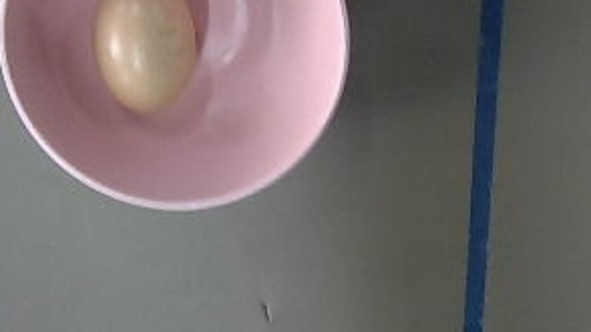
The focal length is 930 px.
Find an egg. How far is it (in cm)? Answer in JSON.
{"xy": [145, 37], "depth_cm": 37.3}
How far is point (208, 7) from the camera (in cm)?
39.7
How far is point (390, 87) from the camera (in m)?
0.421
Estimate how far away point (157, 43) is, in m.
0.374
